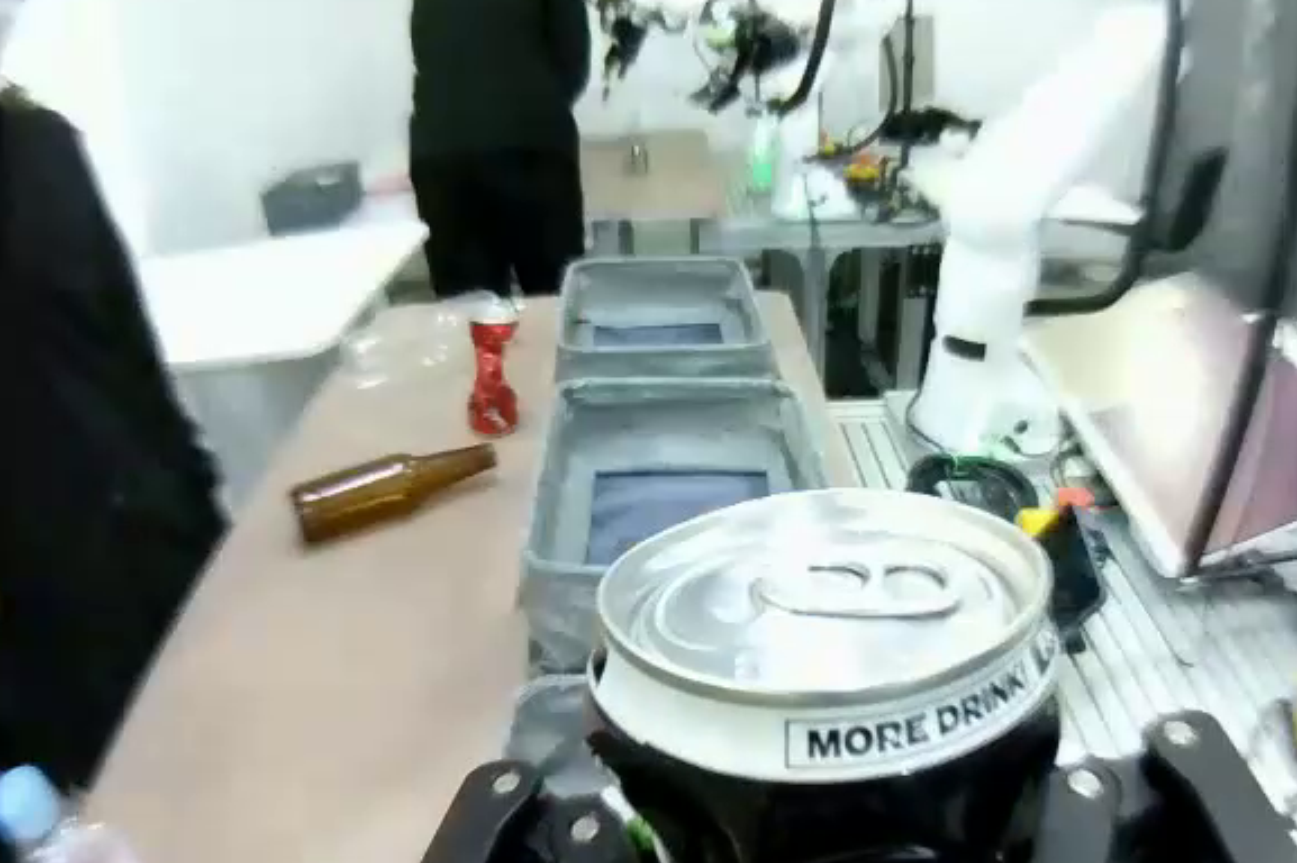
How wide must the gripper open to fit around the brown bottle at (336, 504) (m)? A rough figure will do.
0.06

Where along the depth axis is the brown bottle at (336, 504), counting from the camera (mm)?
659

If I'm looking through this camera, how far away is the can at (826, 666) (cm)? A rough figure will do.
9

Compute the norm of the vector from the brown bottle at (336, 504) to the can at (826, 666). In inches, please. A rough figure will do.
26

